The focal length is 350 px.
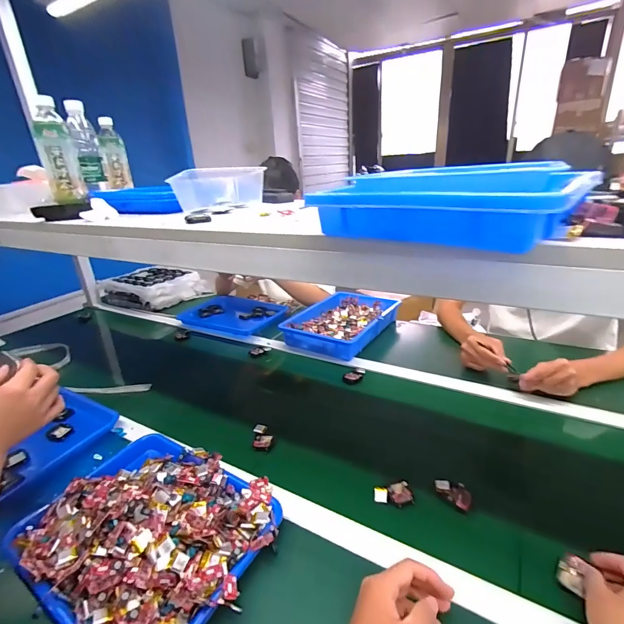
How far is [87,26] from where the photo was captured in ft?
4.544

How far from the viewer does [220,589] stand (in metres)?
0.412

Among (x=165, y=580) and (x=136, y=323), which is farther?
(x=136, y=323)

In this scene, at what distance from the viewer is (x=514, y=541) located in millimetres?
476

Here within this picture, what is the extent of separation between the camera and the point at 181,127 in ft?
6.900

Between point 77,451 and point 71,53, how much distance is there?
1428 mm

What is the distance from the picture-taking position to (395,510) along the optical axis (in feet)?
1.709

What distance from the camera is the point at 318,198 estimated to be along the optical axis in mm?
336

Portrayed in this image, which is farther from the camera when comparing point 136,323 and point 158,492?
point 136,323

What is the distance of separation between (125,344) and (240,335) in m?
0.721

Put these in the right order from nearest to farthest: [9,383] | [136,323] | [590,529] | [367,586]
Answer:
[367,586] < [9,383] < [590,529] < [136,323]

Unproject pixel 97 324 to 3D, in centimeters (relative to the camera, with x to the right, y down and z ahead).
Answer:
(-85.4, 4.9, 140.2)

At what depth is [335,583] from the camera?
0.495 meters

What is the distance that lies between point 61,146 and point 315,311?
746 mm

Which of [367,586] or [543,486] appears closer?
[367,586]

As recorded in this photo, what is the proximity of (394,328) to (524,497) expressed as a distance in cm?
56.7

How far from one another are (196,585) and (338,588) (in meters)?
0.207

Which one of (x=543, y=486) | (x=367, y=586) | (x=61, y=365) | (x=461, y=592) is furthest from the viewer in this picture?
(x=61, y=365)

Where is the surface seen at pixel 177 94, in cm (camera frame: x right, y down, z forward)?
(-77.2, -124.2, 201.2)

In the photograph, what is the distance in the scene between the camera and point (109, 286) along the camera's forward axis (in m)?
1.386

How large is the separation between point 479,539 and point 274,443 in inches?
14.00

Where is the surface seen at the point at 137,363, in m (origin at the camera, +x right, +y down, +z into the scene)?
(-0.791, 0.234, 1.598)

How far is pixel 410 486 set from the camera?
55.5 centimetres
